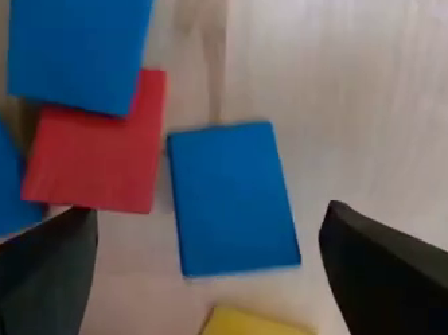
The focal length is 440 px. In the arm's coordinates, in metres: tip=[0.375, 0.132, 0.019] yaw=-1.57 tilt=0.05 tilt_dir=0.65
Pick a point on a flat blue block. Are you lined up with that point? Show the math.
Flat blue block: at (232, 198)
Spot straight below the gripper: (212, 216)
Error right in the picture ≈ 0.005 m
Error up in the picture ≈ 0.003 m
Picture right, in the arm's axes = (cos(yaw), sin(yaw)) = (cos(-1.57), sin(-1.57)) = (0.001, -1.000)
Picture up, in the arm's axes = (-sin(yaw), cos(yaw)) = (1.000, 0.001)
Move = error right × picture right + error up × picture up = 0.005 × (0.001, -1.000) + 0.003 × (1.000, 0.001) = (0.003, -0.005) m
Target = tip + move = (0.375, 0.132) + (0.003, -0.005) = (0.378, 0.127) m
Distance to move = √(0.003² + (-0.005)²) = 0.006 m
Lined up (within 0.02 m)? 0.006 < 0.02, so yes
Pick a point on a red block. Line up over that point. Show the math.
Red block: at (98, 155)
Spot straight below the gripper: (212, 216)
Error right in the picture ≈ -0.028 m
Error up in the picture ≈ 0.017 m
Picture right, in the arm's axes = (cos(yaw), sin(yaw)) = (cos(-1.57), sin(-1.57)) = (0.001, -1.000)
Picture up, in the arm's axes = (-sin(yaw), cos(yaw)) = (1.000, 0.001)
Move = error right × picture right + error up × picture up = -0.028 × (0.001, -1.000) + 0.017 × (1.000, 0.001) = (0.017, 0.028) m
Target = tip + move = (0.375, 0.132) + (0.017, 0.028) = (0.392, 0.160) m
Distance to move = √(0.017² + 0.028²) = 0.033 m
Lined up to begin with (within 0.02 m)? 0.033 ≥ 0.02, so no
